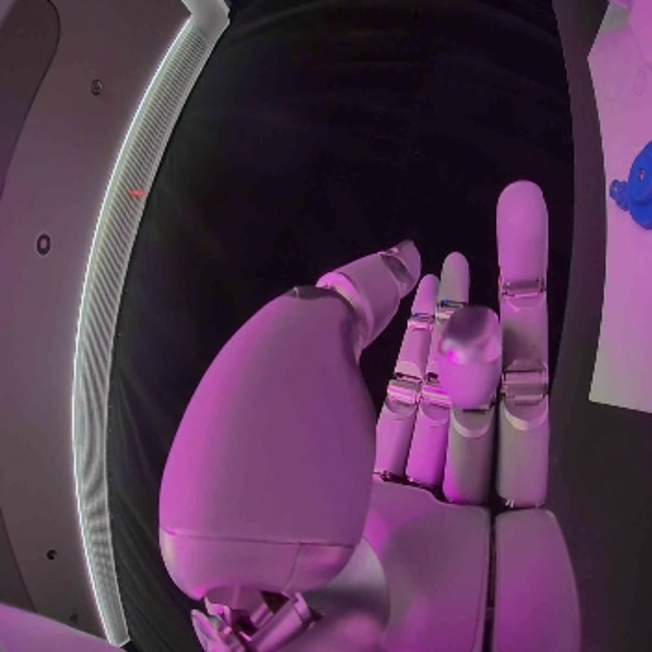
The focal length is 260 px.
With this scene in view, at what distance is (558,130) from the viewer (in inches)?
14.94

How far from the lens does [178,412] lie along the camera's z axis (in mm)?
832

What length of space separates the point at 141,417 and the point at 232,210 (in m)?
0.820

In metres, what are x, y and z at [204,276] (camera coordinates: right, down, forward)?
(-0.415, -0.134, 0.812)

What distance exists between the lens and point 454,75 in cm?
50.5

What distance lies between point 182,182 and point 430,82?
982 millimetres

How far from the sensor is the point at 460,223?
48.9 centimetres

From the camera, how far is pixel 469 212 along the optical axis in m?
0.481

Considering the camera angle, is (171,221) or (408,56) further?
(171,221)

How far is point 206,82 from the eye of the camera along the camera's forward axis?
983 mm

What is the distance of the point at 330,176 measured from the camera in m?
0.638

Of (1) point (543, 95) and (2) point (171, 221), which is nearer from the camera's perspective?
(1) point (543, 95)

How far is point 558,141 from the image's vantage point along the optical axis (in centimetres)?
38.2

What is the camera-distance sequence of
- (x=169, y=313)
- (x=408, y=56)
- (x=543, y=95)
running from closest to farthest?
1. (x=543, y=95)
2. (x=408, y=56)
3. (x=169, y=313)

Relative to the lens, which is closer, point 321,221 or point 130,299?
point 321,221

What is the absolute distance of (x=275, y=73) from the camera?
0.779 metres

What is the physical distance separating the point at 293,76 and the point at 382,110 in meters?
0.388

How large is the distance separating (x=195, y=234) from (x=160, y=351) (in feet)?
1.287

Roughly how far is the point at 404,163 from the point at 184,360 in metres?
0.856

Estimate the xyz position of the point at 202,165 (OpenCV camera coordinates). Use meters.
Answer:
(-0.503, -0.511, 0.886)

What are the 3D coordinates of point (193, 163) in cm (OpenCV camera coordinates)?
(-56.9, -54.3, 91.9)

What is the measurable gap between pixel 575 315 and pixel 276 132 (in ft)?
2.815

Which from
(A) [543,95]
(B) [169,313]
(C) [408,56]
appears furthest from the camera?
(B) [169,313]
